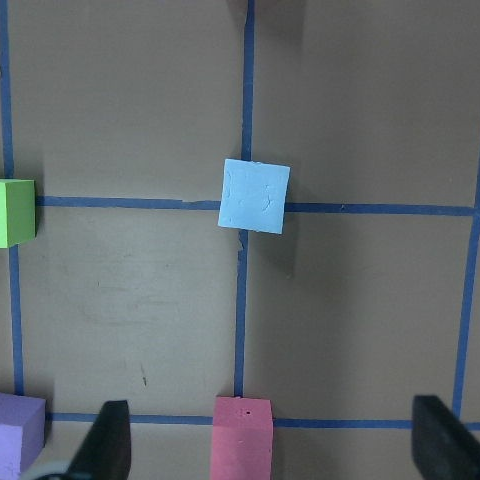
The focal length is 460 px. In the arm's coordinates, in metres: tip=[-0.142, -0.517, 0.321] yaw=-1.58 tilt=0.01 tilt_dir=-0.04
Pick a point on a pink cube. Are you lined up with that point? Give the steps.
Pink cube: at (242, 436)
Where the gripper would land: (246, 263)
Offset right in the picture: about -0.008 m
Offset up in the picture: about -0.160 m
Picture right, in the arm's axes = (cos(yaw), sin(yaw)) = (cos(-1.58), sin(-1.58)) = (-0.009, -1.000)
Picture up, in the arm's axes = (-sin(yaw), cos(yaw)) = (1.000, -0.009)
Move = offset right * picture right + offset up * picture up = -0.008 * (-0.009, -1.000) + (-0.160) * (1.000, -0.009) = (-0.160, 0.009) m
Target = tip + move = (-0.142, -0.517) + (-0.160, 0.009) = (-0.302, -0.508) m
Length of the move = sqrt((-0.160)^2 + 0.009^2) = 0.160 m
Lined up (within 0.02 m)? 0.160 >= 0.02, so no
